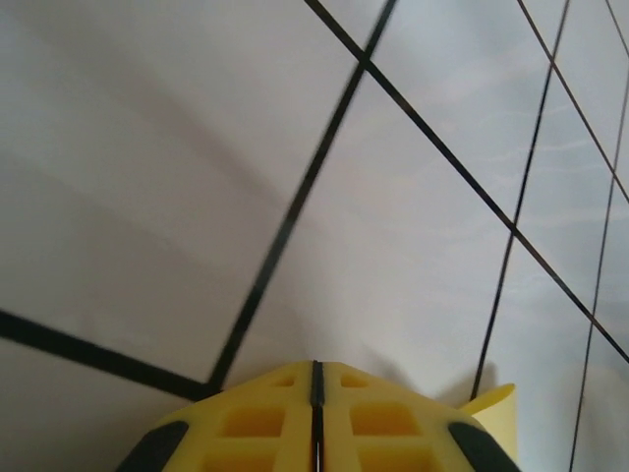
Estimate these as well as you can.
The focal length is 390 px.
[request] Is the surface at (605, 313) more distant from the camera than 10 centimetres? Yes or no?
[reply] yes
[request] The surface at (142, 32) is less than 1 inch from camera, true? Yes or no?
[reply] no
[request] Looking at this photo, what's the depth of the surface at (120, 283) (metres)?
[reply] ~0.073 metres
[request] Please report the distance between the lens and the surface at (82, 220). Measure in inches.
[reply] ~2.8 inches
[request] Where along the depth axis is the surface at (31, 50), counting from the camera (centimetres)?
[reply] ~6.7 centimetres
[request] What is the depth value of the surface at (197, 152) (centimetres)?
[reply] ~8.4 centimetres
